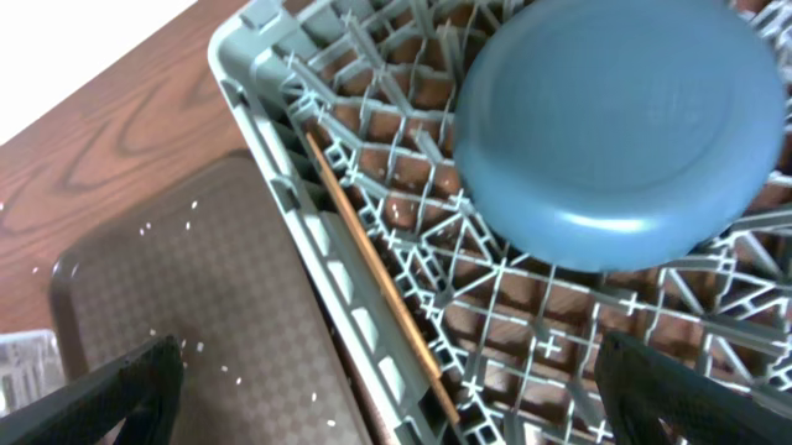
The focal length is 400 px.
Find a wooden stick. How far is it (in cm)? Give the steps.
Location: (389, 289)
Opposite edges: (308, 135), (458, 421)
Span in the image = √((458 − 308)² + (421 − 135)²) = 323 px
Physical span ≈ 27.5 cm
Distance from the camera = focal length × physical span / span in the image = 400 × 27.5 / 323 = 34.1 cm
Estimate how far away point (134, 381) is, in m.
0.072
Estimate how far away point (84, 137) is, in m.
0.475
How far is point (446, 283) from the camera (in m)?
0.330
